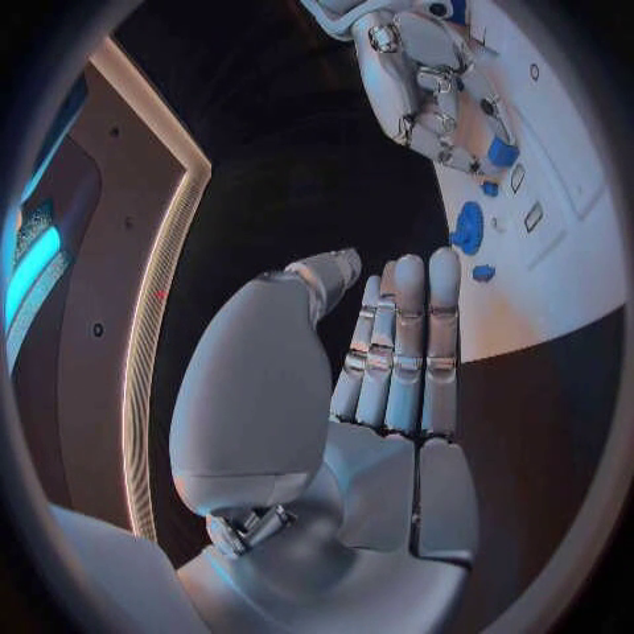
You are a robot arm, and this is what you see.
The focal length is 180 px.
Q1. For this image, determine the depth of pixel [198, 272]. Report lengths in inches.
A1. 41.2 in

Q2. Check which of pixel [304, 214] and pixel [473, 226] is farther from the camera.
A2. Pixel [304, 214]

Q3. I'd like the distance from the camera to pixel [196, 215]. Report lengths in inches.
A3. 48.2 in

